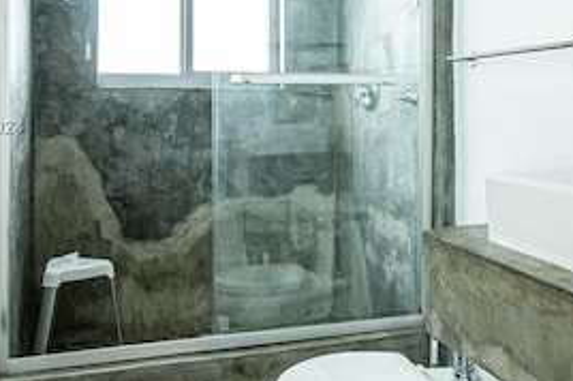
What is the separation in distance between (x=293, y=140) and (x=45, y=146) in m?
1.22

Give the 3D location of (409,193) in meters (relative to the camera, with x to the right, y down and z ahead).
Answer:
(0.46, 0.01, 2.66)

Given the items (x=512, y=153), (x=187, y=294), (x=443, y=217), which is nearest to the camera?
(x=512, y=153)

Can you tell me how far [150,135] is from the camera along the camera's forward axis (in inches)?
134

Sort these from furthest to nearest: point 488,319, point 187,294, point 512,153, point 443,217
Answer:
point 187,294, point 443,217, point 512,153, point 488,319

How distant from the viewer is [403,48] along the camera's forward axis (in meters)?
2.61

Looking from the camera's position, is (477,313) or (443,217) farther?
(443,217)

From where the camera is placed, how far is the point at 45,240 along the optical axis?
3.29m

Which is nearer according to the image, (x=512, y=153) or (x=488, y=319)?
(x=488, y=319)

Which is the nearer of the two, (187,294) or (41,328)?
(41,328)

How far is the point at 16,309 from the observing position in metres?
2.53

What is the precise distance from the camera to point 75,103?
3346 mm

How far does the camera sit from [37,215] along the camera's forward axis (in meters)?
3.27

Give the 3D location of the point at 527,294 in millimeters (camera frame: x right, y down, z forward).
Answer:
(389, 170, 1124)

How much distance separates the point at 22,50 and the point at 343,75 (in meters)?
1.18

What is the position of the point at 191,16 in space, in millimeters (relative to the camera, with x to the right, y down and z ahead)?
(-368, -705, 2962)

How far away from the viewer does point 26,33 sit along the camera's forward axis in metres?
3.01

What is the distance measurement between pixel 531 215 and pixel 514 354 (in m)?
0.25

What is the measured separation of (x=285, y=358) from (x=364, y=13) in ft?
4.12

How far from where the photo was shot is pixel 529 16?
201 centimetres

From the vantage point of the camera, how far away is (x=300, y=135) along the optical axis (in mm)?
2690

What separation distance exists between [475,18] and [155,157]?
1671 mm

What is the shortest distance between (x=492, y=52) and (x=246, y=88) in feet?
3.07
